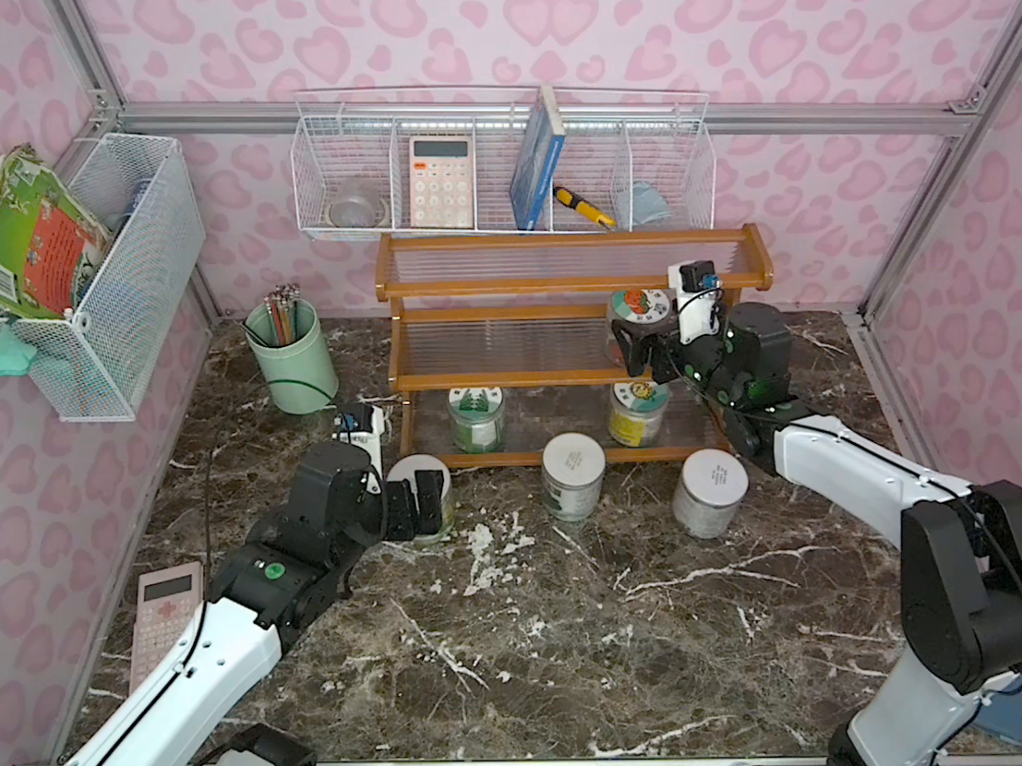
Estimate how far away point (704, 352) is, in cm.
79.2
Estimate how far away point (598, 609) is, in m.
0.892
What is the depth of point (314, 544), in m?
0.590
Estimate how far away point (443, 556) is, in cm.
93.9
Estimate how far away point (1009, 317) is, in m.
0.959
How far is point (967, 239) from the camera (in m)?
1.035
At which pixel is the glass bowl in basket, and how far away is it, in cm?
(348, 210), 98.0 cm
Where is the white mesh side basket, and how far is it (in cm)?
(92, 362), 74.0 cm
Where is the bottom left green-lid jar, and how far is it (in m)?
(475, 412), 0.973 m
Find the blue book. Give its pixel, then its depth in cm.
(534, 170), 90.5 cm
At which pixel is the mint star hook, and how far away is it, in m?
(6, 355), 0.637 m
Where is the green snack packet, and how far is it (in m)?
(40, 241), 0.752 m
